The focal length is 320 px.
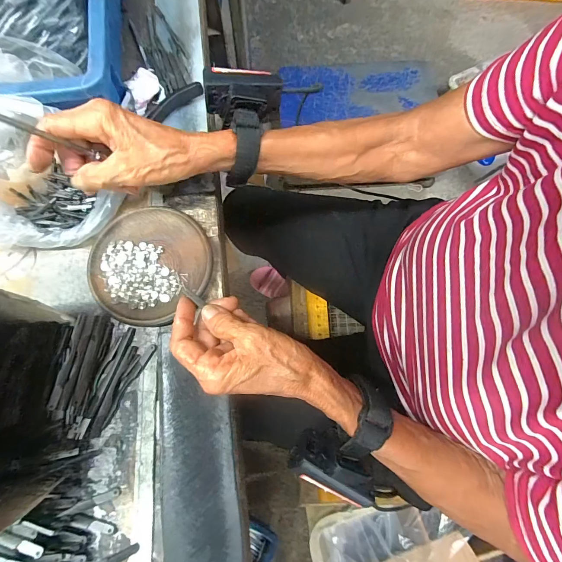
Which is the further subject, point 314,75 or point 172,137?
point 314,75

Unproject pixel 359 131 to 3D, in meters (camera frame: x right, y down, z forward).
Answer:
(0.073, -0.140, 0.302)

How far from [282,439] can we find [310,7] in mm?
1523

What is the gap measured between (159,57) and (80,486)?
0.441 metres

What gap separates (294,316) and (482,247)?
307 millimetres

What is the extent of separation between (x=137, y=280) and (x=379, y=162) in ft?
0.857

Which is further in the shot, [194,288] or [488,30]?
[488,30]

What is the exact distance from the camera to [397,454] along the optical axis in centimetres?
24.2

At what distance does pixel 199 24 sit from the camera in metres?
0.395

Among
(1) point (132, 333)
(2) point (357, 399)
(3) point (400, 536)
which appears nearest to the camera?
(2) point (357, 399)

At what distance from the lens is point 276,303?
1.843 ft

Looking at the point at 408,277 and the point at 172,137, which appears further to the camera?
the point at 408,277

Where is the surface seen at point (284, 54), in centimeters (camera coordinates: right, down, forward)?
(1.2, -83.4, 118.8)

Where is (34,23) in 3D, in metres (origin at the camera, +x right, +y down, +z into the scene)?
(-0.231, -0.241, 0.302)

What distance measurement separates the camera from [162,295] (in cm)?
30.2

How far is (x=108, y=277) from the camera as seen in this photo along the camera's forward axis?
0.992 ft

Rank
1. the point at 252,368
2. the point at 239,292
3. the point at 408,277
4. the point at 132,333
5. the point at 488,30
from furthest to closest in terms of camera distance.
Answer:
1. the point at 488,30
2. the point at 239,292
3. the point at 408,277
4. the point at 132,333
5. the point at 252,368

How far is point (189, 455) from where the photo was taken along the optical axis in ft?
0.864

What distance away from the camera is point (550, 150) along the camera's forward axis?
223mm

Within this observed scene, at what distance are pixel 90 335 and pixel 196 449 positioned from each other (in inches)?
5.32

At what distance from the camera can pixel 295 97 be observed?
100.2cm

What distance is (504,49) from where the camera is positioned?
4.001 ft

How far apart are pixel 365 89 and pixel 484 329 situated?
1008 mm
